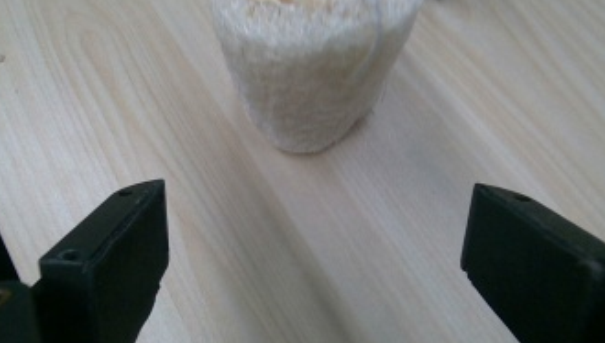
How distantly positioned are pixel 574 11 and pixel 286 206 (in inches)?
6.99

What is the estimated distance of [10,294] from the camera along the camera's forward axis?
0.192ft

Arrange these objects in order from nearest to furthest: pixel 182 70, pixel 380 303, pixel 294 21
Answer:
1. pixel 294 21
2. pixel 380 303
3. pixel 182 70

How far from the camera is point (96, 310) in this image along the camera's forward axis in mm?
62

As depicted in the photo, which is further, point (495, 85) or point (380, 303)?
point (495, 85)

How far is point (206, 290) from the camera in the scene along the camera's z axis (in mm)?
159

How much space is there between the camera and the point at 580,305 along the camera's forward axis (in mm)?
68

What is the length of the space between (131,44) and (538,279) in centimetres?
18.6

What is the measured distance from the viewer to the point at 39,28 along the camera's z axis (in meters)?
0.18

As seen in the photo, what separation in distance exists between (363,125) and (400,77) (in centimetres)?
3.1

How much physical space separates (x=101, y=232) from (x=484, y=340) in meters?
0.15

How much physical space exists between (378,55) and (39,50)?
0.538 ft

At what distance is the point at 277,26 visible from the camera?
10.2cm

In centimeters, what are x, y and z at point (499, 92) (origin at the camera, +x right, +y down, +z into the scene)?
(9.3, -3.7, 19.4)

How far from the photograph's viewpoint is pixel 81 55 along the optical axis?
0.18 meters

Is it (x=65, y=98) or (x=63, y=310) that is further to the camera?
(x=65, y=98)

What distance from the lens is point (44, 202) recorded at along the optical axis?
0.535 ft

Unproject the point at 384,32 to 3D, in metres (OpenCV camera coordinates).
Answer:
(0.022, -0.037, 0.108)

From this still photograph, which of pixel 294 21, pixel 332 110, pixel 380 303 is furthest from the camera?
pixel 380 303

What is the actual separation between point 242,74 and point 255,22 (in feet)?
0.07

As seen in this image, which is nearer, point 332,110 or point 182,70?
point 332,110

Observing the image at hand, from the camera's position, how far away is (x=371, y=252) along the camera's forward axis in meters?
0.17

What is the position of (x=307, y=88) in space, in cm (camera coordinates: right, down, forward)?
(0.1, -2.4, 11.8)
